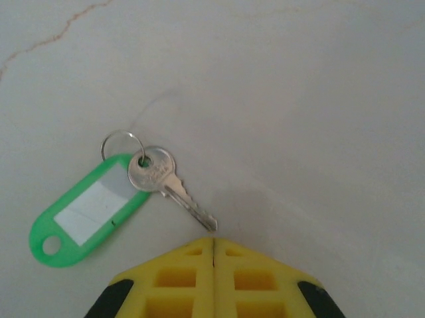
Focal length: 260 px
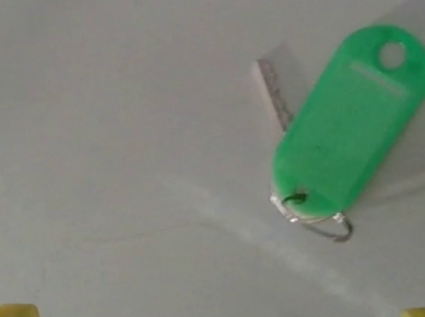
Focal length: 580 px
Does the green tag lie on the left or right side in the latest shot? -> right
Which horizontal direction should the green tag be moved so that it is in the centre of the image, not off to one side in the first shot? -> right
